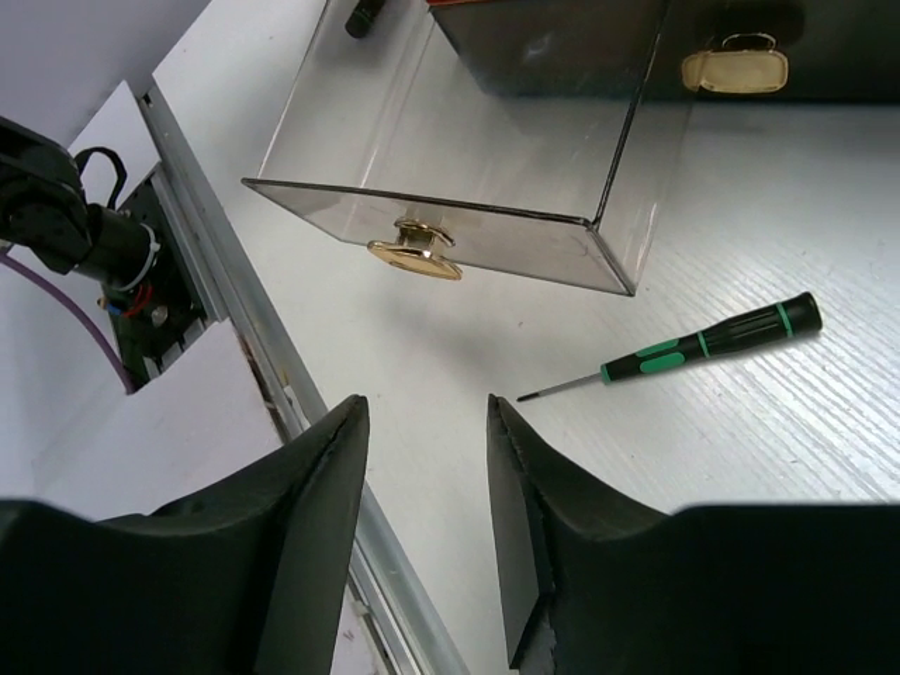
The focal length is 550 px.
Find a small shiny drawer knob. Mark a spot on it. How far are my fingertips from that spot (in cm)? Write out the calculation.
Where the fingertips would meet: pixel (427, 407), depth ≈ 14.9 cm
Small shiny drawer knob: pixel (746, 66), depth ≈ 24.8 cm
Forward = object depth - fingertip depth = 24.8 - 14.9 = 9.9 cm
Right of the fingertips ≈ 14.1 cm
Down from the fingertips ≈ -14.4 cm
Total distance = sqrt(forward^2 + right^2 + down^2) = sqrt(9.9^2 + 14.1^2 + (-14.4)^2) = 22.5 cm
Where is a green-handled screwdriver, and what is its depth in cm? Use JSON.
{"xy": [785, 319], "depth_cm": 23.9}
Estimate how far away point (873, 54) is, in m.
0.225
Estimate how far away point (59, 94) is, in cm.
64.6
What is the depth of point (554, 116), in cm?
34.7
